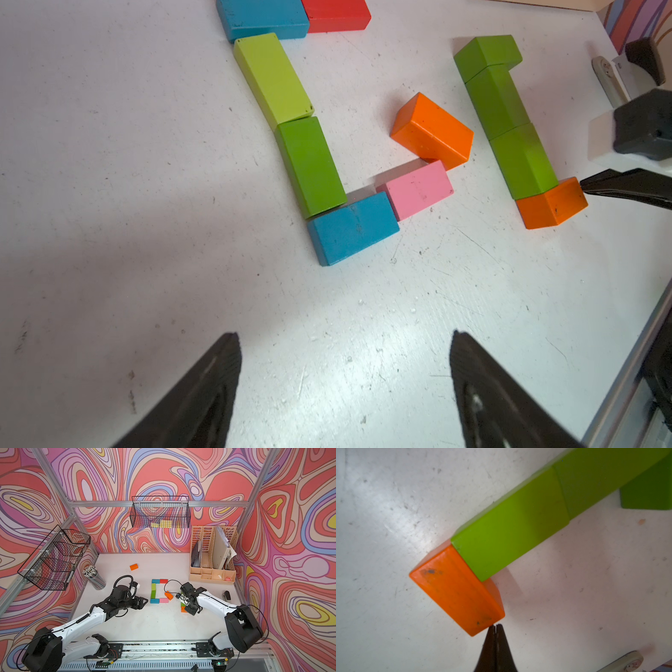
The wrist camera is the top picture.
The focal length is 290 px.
The width of the blocks at pixel 309,161 is 3.1 centimetres.
The object referred to as the blocks at pixel 309,161 is roughly 6.1 centimetres long.
The distance between the lens and the orange block at pixel 434,129 is 22.3 centimetres.
